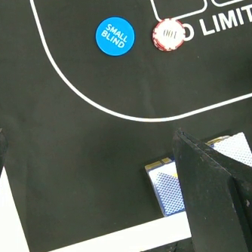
**What width must the gripper clear to close on the red-edged chip near <168, 34>? Measure in meters. Number only.**
0.042

